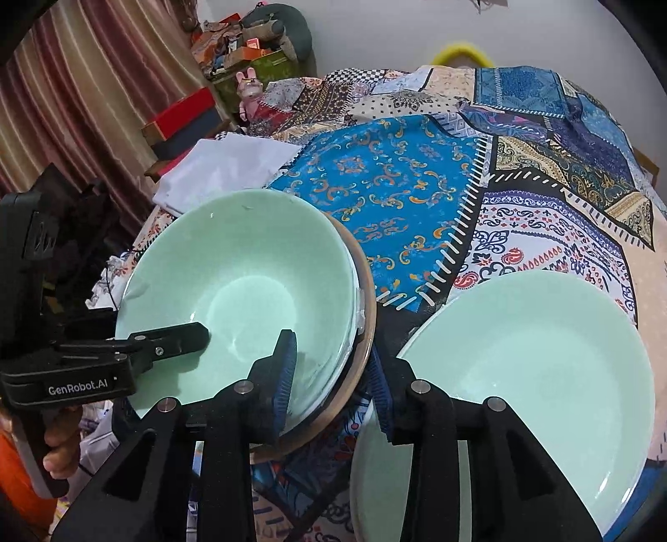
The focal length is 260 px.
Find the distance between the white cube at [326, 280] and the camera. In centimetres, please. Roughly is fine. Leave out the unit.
Not in this picture
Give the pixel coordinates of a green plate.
[530, 375]
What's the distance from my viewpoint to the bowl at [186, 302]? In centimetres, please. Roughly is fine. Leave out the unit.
16
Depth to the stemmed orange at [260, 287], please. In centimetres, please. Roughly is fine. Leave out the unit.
No stemmed orange in this image
